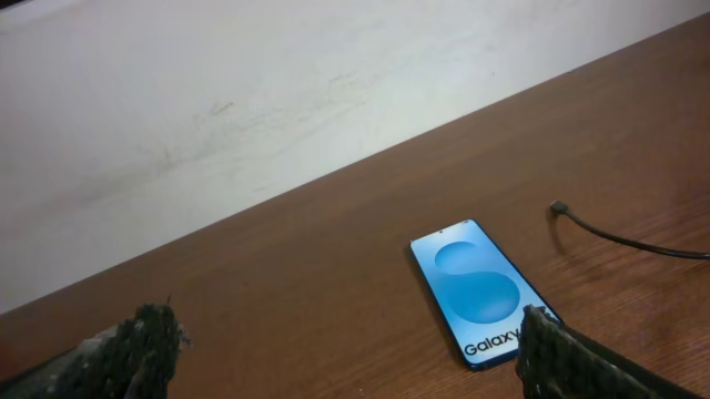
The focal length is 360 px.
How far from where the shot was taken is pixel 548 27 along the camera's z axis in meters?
0.62

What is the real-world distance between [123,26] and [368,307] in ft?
1.66

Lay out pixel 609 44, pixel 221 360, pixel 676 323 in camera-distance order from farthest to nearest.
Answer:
pixel 609 44, pixel 221 360, pixel 676 323

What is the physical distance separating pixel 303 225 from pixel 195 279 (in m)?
0.16

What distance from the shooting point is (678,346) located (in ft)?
0.73

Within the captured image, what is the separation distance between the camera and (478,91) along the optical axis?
0.65 metres

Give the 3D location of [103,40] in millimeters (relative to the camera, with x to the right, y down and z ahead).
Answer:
(-352, -224, 498)

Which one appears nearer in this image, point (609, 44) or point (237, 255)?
point (237, 255)

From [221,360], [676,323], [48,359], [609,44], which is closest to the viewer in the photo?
[676,323]

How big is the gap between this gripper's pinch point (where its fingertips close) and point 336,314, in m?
0.26

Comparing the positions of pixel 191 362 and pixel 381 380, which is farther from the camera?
pixel 191 362

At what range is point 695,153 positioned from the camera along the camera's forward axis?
36.3cm

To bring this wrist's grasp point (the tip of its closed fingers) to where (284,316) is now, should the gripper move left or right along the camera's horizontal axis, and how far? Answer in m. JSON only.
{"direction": "left", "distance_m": 0.071}

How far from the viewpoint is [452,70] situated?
620 millimetres

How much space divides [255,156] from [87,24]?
286 mm

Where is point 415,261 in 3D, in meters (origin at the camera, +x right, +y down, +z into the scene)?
(0.061, 0.062, 0.370)

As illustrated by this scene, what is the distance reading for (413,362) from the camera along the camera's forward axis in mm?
274

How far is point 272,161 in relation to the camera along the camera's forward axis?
0.61 meters

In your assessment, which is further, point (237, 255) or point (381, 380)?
point (237, 255)

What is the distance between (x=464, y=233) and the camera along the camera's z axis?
36.9 centimetres

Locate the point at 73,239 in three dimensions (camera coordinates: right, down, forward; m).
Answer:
(-0.469, 0.066, 0.594)

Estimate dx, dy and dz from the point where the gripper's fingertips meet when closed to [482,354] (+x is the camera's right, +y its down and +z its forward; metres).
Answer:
(0.091, 0.076, 0.160)

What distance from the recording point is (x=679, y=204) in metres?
0.32

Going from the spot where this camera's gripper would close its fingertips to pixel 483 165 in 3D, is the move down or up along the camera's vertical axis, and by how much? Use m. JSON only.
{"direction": "up", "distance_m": 0.081}

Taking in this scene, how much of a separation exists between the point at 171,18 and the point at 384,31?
12.34 inches

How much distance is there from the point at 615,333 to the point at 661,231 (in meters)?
0.12

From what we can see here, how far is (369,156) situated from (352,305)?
343mm
